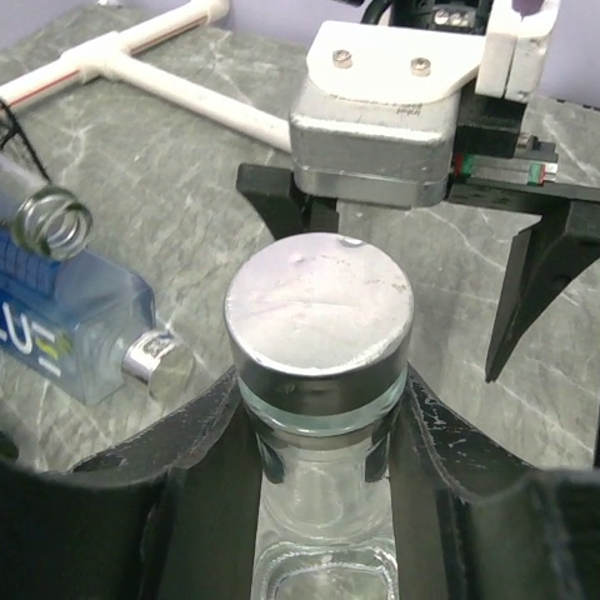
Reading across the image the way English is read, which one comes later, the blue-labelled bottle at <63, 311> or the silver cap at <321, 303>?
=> the silver cap
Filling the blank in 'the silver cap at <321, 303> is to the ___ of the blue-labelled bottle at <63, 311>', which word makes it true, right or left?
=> right
